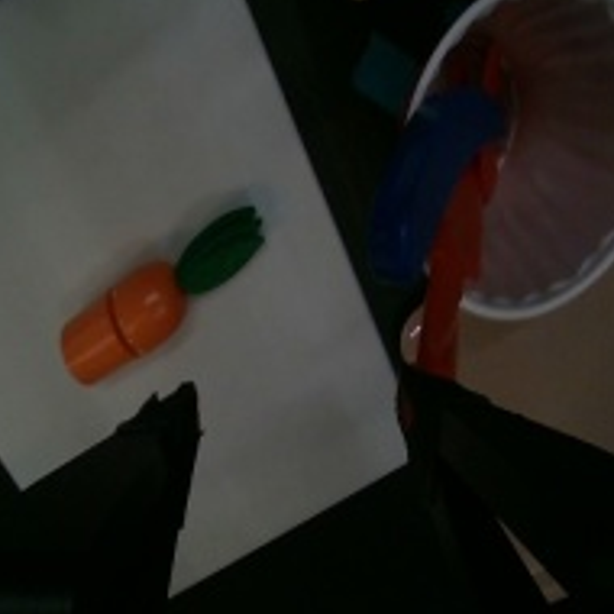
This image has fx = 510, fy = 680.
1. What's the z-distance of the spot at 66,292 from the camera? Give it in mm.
297 mm
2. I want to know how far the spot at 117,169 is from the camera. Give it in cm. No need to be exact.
28 cm
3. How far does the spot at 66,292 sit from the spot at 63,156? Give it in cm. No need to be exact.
6 cm
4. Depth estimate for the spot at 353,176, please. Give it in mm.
294 mm
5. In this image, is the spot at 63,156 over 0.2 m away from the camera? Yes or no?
yes
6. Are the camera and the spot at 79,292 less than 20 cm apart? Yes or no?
no
